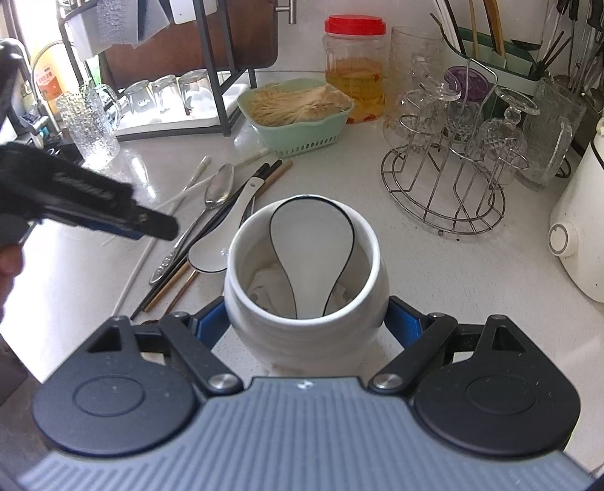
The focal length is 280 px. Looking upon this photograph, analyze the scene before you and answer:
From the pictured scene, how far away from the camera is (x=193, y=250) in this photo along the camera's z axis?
0.26 metres

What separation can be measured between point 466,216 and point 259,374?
0.896 ft

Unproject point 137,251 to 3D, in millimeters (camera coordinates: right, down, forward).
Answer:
(-195, 22, 283)

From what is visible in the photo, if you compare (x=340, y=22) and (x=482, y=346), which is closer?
(x=482, y=346)

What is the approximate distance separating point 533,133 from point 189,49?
54.0cm

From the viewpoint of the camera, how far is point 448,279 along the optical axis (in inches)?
9.66

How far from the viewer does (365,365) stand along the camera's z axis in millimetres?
200

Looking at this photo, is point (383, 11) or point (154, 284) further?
point (383, 11)

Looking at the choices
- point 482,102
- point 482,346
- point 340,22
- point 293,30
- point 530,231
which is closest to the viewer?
point 482,346

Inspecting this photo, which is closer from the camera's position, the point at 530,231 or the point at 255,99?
the point at 530,231

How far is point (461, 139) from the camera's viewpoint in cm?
30.0

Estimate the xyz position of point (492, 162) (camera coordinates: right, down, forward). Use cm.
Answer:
(25.7, -9.6, 31.4)

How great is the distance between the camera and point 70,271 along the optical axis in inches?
10.52

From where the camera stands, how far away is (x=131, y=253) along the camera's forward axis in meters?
0.28

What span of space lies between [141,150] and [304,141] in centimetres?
29.9

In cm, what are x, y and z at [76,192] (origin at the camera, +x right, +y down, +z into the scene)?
(-11.4, -2.0, 10.4)

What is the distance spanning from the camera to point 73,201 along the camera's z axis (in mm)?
104

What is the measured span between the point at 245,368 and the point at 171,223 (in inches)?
5.07

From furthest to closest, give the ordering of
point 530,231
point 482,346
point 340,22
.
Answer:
point 340,22 > point 530,231 > point 482,346

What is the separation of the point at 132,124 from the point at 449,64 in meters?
0.57

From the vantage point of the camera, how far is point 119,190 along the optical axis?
0.13m

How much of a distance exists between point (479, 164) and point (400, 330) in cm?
33.1

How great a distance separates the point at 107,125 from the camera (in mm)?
389
